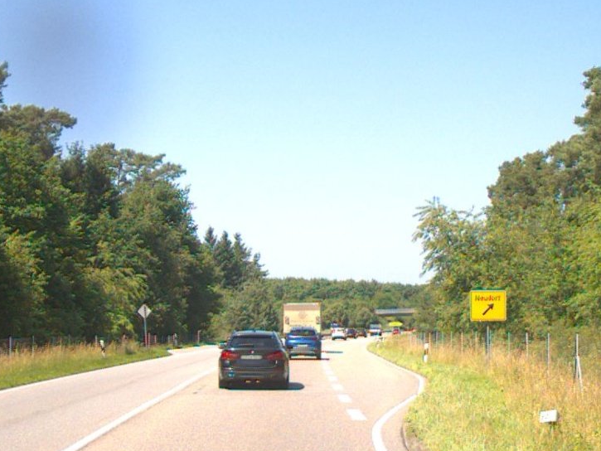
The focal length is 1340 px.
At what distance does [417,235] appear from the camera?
70.8m

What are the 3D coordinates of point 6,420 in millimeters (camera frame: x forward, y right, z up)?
(22037, -4882, -3081)

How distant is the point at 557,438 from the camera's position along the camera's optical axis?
16.3 meters

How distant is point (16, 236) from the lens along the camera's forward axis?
228 ft

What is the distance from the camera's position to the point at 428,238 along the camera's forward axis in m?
72.0

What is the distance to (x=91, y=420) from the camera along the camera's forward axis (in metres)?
21.9

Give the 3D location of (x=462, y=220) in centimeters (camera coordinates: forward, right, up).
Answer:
(7189, 871, 22)

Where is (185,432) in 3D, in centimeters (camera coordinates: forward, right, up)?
(1962, -170, -291)

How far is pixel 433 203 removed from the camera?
74.3 meters

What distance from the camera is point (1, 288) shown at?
191 feet

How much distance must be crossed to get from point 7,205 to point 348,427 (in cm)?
5263

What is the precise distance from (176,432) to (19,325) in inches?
1759

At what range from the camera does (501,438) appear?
18302 mm

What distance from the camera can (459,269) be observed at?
70190 mm
